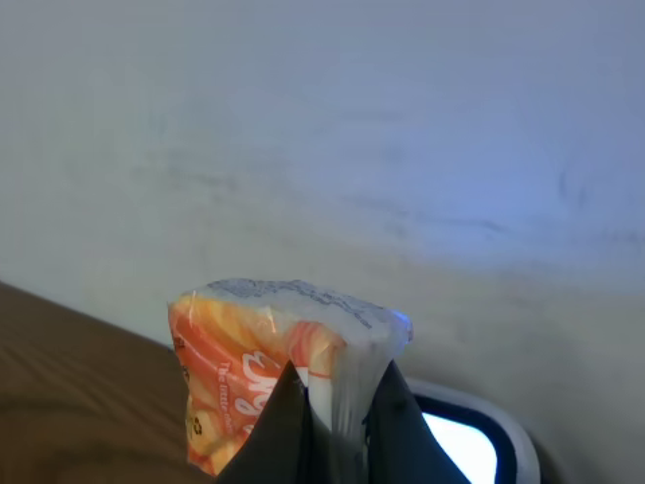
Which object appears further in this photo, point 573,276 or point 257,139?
point 257,139

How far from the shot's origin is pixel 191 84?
0.647ft

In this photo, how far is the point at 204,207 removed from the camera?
0.221m

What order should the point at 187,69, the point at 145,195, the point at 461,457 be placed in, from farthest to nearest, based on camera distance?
the point at 145,195 → the point at 187,69 → the point at 461,457

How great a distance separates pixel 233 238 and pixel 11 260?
0.266 meters

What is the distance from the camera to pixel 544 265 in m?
0.147

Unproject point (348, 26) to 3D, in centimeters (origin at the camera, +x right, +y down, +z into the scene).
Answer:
(0.9, -7.7, 15.5)

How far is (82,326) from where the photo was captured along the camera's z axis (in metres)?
0.360

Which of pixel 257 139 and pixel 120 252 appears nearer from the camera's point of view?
pixel 257 139

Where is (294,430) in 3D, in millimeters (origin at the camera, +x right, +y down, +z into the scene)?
(-4, 29, 68)

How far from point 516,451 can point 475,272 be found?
0.062m

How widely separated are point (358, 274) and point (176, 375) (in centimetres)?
17.9

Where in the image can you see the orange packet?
(239, 355)

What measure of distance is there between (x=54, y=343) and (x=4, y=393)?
0.050 m

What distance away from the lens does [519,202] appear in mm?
144

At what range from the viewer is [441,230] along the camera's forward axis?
162mm

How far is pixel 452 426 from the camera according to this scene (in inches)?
6.04

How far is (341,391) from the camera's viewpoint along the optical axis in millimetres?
78
